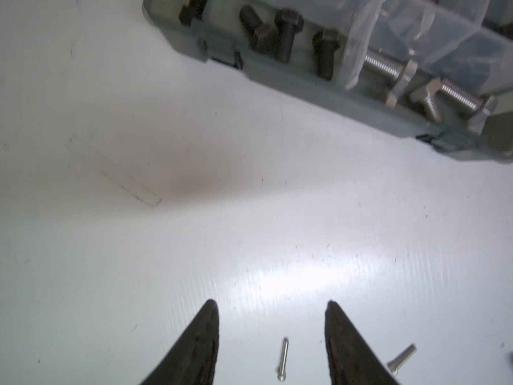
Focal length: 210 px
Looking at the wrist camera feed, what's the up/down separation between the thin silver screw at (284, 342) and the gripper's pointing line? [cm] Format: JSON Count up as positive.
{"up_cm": -13.0}
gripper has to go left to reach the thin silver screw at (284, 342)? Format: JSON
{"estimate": false}
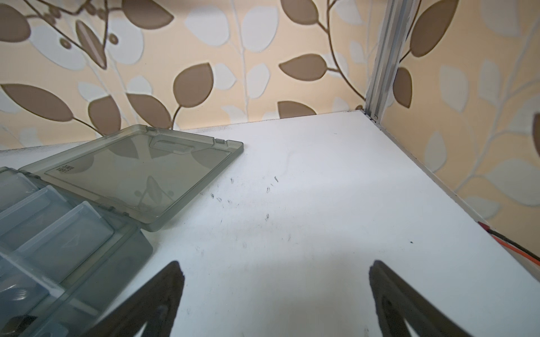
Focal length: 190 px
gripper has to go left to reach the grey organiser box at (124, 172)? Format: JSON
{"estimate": true}
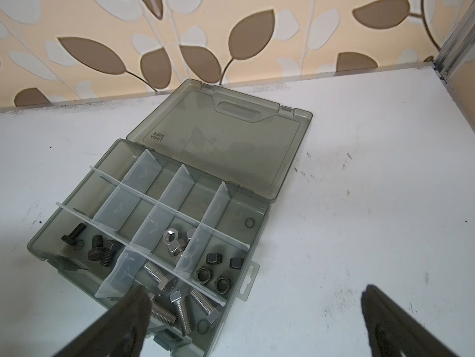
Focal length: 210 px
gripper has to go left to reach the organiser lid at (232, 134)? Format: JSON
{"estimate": true}
